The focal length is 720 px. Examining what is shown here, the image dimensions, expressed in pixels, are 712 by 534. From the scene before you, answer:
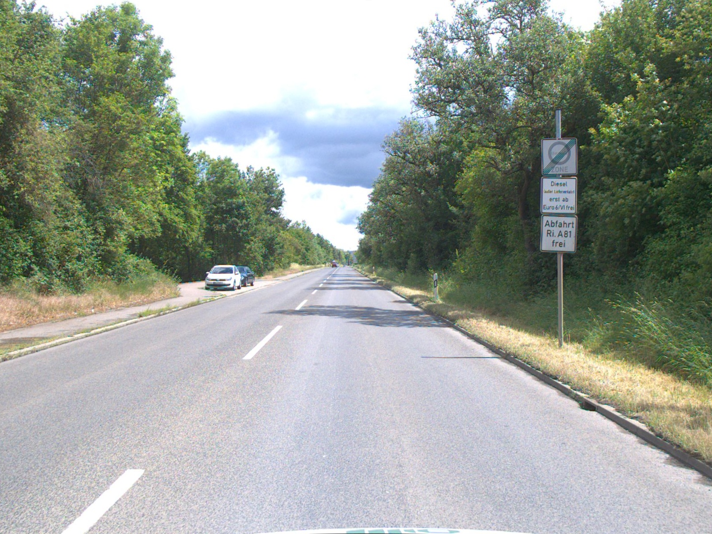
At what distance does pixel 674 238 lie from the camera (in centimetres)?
1439

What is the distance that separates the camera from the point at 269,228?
78559 millimetres

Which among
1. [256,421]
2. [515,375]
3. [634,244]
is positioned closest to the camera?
[256,421]

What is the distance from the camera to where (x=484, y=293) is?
27.7 m

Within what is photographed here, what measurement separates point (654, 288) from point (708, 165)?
2.89 metres

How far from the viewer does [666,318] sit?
11.5m

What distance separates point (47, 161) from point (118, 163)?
9.37 m

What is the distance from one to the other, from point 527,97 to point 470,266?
15369 mm

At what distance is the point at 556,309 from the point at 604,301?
1222 mm

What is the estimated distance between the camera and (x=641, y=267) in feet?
56.9

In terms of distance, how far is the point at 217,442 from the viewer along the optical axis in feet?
20.4

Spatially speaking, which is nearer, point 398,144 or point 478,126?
point 478,126

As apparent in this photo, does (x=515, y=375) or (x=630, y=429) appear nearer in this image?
(x=630, y=429)

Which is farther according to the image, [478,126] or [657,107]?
[478,126]

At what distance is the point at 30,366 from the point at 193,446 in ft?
21.8

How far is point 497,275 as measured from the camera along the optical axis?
2962 centimetres

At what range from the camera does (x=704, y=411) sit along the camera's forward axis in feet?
21.6

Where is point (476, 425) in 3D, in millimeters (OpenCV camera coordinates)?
(1160, 1450, 6899)

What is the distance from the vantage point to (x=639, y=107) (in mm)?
16118

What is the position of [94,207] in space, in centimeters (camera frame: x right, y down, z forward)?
(-1049, -228, 2894)

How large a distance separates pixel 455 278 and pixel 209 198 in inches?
1775

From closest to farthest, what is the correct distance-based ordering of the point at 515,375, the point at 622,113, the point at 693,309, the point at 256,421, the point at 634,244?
the point at 256,421 < the point at 515,375 < the point at 693,309 < the point at 622,113 < the point at 634,244

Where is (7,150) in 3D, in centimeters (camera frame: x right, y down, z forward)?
(-902, -287, 1873)
